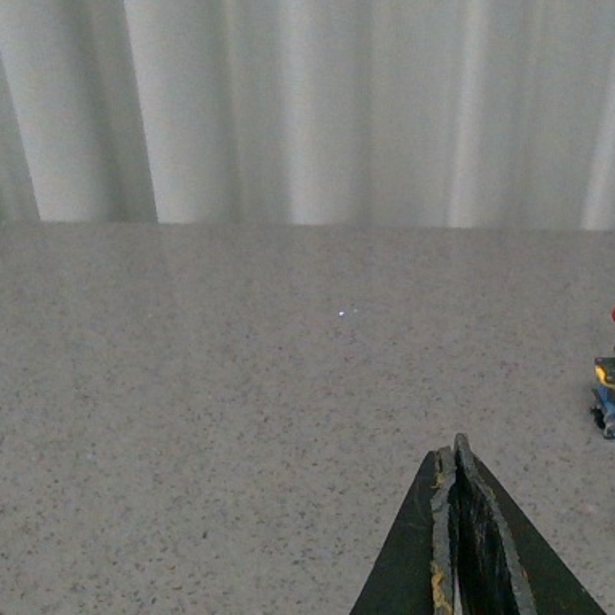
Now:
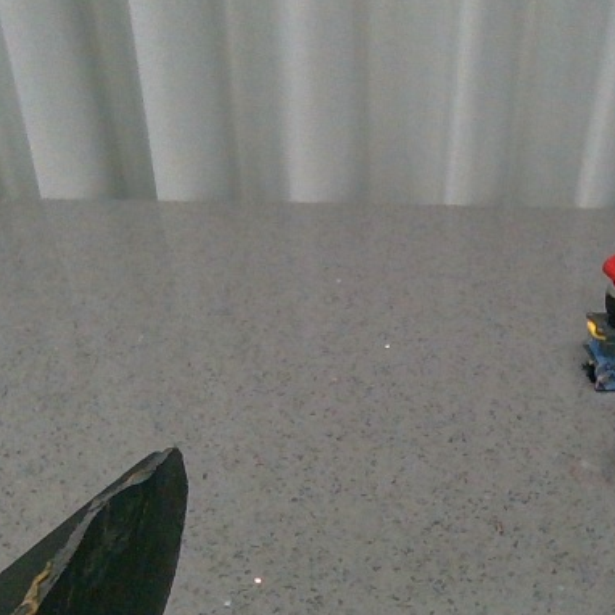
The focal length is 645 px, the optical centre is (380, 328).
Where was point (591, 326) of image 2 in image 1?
[600, 372]
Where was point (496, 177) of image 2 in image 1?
[501, 200]
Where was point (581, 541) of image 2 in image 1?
hidden
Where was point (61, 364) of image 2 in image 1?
[59, 408]
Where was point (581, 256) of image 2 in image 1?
[588, 285]
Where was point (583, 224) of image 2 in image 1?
[590, 249]
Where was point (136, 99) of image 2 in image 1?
[135, 121]
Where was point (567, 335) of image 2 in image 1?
[574, 375]
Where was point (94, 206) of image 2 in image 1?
[93, 230]
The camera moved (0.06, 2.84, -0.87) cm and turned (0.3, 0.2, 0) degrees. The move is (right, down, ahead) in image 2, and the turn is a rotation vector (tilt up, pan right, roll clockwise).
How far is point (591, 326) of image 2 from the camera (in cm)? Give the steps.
Match in image 1: (600, 372)
Lens distortion: small
Corrected for the turn = (600, 372) rotated by (-0.3, -0.2, 0) degrees = (598, 375)
Parallax in y = 375 - 326 = 49 px
Pixels from centre = 375 - 328 = 47 px
Depth = (focal length × move down - pixels from centre × move ahead) / parallax = (645 × 2.84 - 47 × (-0.87)) / 49 = (1831.8 - (-40.89)) / 49 = 1872.69 / 49 = 38.2 cm
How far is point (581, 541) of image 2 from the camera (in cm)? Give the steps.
Match in image 1: hidden, so can't triangulate
Depth ≈ 28.3 cm
